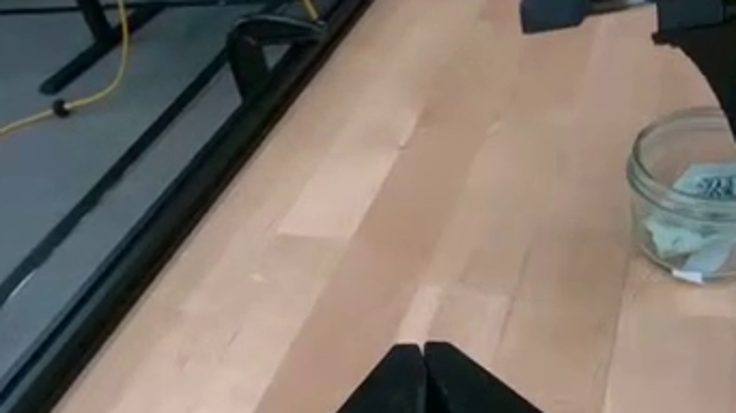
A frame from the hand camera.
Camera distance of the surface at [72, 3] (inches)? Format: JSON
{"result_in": 141.2}

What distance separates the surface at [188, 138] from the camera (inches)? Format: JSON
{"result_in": 90.7}

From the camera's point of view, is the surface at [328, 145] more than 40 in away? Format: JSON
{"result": false}

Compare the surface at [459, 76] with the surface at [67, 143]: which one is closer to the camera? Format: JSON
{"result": "surface at [459, 76]"}

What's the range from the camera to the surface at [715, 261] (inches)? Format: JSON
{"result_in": 12.0}

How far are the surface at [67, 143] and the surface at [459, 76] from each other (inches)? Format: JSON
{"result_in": 88.5}

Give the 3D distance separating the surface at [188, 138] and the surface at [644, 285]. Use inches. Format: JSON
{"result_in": 83.8}

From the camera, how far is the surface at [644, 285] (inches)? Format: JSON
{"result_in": 12.4}

